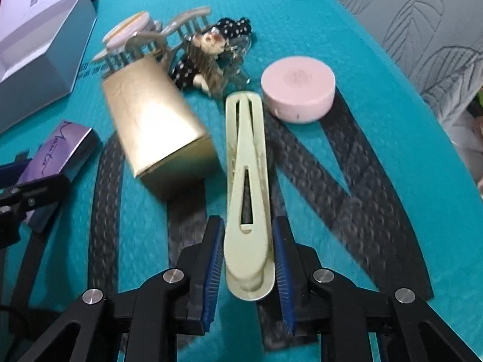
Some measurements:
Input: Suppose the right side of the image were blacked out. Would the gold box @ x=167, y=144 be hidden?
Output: No.
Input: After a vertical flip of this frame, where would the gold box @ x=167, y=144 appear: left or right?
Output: Left.
